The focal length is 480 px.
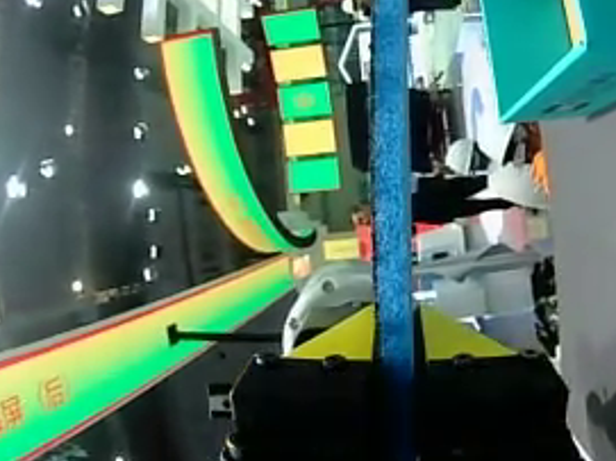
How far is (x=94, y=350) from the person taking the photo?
5876 mm

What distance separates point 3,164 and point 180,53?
3592 millimetres

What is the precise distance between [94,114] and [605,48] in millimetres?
7178

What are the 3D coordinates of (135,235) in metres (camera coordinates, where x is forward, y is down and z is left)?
(7.329, 0.158, 2.740)

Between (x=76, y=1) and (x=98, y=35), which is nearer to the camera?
(x=76, y=1)

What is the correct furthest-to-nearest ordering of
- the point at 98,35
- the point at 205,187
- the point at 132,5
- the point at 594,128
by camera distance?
1. the point at 205,187
2. the point at 132,5
3. the point at 98,35
4. the point at 594,128

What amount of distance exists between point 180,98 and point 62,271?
137.04 inches

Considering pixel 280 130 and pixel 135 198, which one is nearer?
pixel 135 198

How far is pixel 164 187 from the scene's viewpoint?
309.71 inches

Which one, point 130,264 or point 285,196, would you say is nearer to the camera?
point 130,264

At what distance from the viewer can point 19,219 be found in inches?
214.19

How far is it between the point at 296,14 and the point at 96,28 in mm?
3521

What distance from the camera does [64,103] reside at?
5.964 metres

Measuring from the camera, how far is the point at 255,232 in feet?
28.473

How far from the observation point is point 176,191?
807.0 centimetres

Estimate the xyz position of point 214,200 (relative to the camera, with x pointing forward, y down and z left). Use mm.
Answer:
(8413, -481, 1648)

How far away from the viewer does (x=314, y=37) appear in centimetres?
789.8

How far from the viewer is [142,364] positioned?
265.86 inches

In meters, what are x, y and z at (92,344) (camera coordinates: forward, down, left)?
(5.849, 1.591, 2.876)

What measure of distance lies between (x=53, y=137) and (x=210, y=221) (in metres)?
3.493

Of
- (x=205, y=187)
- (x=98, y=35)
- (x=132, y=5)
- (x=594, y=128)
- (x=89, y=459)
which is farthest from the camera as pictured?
(x=205, y=187)

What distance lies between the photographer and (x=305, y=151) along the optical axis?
8.319 meters

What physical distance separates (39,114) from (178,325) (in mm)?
3799
